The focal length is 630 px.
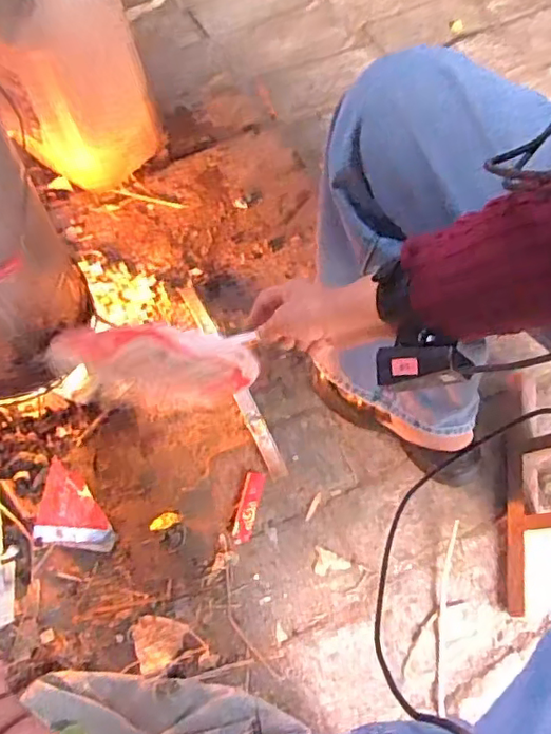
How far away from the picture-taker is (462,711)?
676 mm

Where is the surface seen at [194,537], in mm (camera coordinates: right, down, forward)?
(-102, 217, 796)

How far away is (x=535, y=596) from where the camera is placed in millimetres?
746

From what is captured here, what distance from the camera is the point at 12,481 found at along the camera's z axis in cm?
82.9

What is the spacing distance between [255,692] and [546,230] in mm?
597

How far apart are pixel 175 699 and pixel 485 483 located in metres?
0.458

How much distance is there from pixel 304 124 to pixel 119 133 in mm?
314

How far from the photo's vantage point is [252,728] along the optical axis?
68.8 cm

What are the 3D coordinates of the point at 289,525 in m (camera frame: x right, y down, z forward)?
(0.019, 0.204, 0.799)

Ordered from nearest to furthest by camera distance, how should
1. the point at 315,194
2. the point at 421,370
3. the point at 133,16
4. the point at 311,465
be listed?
1. the point at 421,370
2. the point at 311,465
3. the point at 315,194
4. the point at 133,16

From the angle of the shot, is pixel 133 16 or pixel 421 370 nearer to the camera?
pixel 421 370

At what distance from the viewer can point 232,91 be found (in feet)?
3.753

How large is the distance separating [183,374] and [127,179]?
0.484 m

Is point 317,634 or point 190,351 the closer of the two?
point 190,351

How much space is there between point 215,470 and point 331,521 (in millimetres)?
166

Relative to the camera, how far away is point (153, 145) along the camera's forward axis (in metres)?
1.051

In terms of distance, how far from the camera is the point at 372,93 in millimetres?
509

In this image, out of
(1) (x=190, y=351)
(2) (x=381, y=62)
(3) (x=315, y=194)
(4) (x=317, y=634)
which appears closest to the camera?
(2) (x=381, y=62)

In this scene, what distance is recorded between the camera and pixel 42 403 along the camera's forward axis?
2.829ft

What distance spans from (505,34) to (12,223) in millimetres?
1072

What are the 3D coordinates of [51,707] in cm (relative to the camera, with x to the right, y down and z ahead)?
(-24.5, 37.2, 68.6)

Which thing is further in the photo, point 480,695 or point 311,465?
point 311,465

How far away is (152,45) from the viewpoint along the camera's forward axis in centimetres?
120.3
